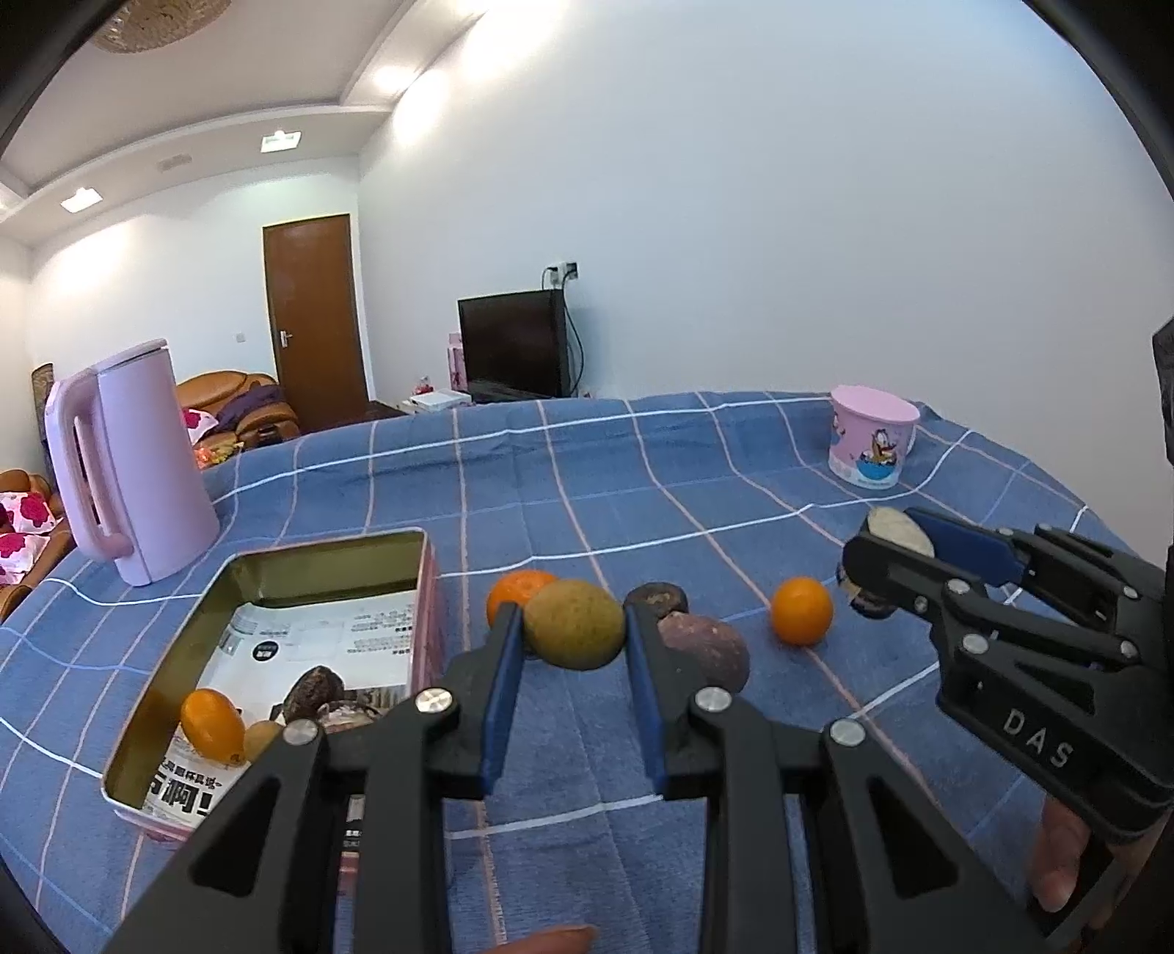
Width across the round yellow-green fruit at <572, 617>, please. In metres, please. About 0.025 metres
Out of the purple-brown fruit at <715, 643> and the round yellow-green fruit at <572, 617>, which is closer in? The round yellow-green fruit
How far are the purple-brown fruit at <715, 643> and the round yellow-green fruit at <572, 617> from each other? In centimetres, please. About 8.7 centimetres
